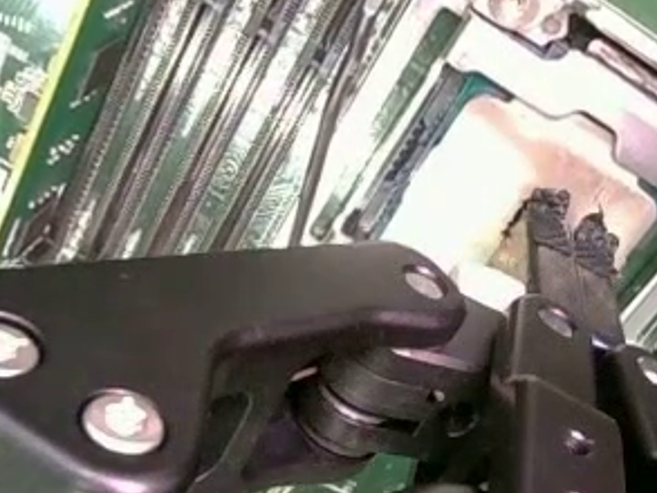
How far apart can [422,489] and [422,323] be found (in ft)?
0.084

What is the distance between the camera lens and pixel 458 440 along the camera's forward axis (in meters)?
0.110

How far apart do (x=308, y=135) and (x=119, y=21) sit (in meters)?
0.038

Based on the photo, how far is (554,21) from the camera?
0.509 feet

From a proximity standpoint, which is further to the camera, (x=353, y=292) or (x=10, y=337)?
(x=353, y=292)

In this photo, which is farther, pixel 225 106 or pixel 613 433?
pixel 225 106

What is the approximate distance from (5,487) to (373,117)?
0.365 ft

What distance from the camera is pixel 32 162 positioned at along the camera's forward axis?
15.2 centimetres

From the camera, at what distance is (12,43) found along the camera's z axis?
176 millimetres

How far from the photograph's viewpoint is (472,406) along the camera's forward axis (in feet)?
0.367

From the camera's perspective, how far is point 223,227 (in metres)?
0.183

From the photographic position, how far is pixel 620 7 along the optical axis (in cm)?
15.4

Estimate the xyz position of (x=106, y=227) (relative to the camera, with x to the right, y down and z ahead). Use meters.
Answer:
(-0.043, -0.003, 0.185)

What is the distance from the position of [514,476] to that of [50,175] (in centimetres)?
11.1

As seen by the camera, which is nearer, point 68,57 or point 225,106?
point 68,57

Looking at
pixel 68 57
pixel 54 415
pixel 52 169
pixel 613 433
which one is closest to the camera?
pixel 54 415

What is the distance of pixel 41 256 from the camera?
185 mm

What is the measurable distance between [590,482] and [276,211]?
0.352 ft

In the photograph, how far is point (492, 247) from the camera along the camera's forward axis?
170mm

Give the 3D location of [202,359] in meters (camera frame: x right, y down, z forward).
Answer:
(-0.011, 0.011, 0.084)

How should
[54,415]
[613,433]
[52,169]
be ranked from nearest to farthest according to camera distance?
[54,415] < [613,433] < [52,169]

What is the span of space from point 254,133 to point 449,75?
0.038 m

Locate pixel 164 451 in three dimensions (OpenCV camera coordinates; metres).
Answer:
(-0.013, 0.016, 0.073)
